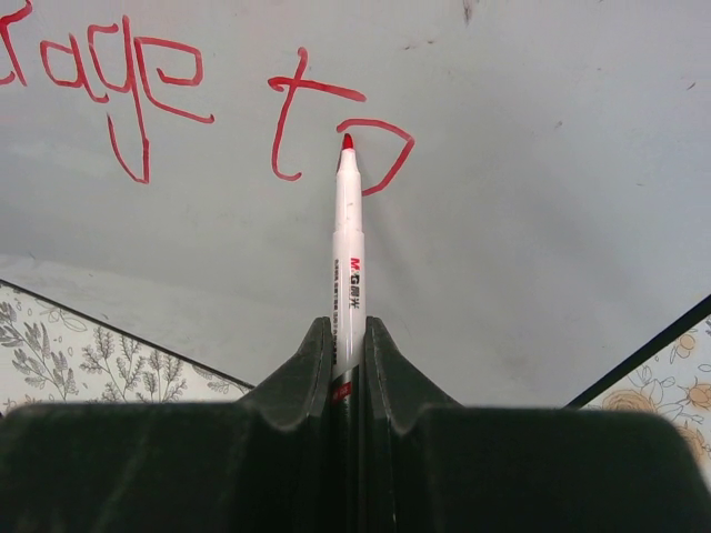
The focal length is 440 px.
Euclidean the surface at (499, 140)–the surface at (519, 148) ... 0.6 cm
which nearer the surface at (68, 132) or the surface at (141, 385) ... the surface at (68, 132)
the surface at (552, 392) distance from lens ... 20.5 cm
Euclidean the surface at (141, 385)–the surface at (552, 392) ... 28.5 cm
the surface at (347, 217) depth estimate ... 13.2 cm
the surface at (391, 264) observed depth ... 17.9 cm
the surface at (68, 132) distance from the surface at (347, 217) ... 14.7 cm
